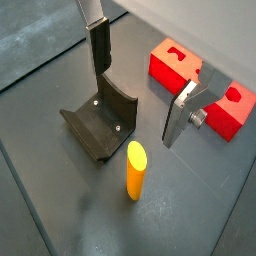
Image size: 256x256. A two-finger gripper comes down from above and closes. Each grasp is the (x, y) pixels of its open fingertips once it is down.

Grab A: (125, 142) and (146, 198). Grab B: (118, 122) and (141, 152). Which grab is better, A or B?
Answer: A

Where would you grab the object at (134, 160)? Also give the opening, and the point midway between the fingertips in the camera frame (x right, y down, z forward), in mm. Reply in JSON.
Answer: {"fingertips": [[119, 168], [151, 167]], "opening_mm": 46, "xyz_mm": [15, 45, 230]}

